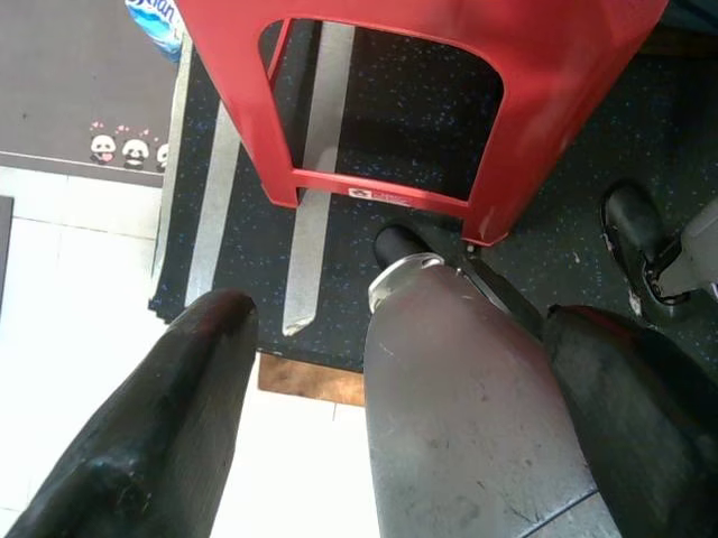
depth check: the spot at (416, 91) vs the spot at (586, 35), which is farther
The spot at (416, 91).
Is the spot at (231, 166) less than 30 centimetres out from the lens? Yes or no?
No.
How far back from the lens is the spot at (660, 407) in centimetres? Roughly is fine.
6 centimetres.
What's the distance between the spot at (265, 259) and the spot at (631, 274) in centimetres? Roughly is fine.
50 centimetres.
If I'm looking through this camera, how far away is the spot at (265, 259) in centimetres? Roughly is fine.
64 centimetres.
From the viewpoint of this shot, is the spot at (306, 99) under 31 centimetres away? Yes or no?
No.
